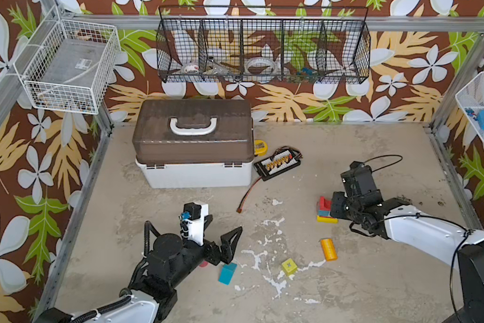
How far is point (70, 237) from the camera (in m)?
1.005
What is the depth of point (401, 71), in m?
1.101
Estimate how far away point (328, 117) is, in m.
1.252
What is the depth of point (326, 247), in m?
0.928
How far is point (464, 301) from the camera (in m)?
0.498
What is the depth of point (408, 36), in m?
1.007
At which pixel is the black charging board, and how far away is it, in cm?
(284, 158), 111.0 cm
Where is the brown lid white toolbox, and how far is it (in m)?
(197, 144), 0.891 m
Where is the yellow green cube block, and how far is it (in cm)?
(289, 266), 87.6 cm
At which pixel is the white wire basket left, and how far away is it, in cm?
(68, 65), 87.3 cm
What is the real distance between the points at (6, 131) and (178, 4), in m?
0.522
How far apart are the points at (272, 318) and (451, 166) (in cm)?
80.6
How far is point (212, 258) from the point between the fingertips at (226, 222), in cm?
10.7
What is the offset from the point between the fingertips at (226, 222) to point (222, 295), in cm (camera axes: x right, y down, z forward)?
-1.0, 18.8, 2.3
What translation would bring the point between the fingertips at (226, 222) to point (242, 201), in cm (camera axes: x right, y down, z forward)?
3.4, -2.8, 18.5
